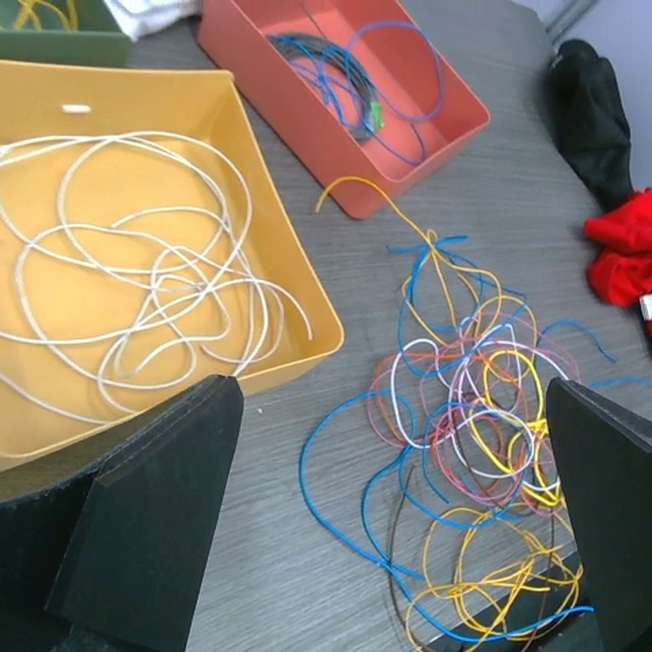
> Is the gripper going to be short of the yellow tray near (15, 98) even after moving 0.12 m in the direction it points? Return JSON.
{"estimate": true}
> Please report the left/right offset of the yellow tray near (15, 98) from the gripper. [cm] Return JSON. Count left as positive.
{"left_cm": 20.5}
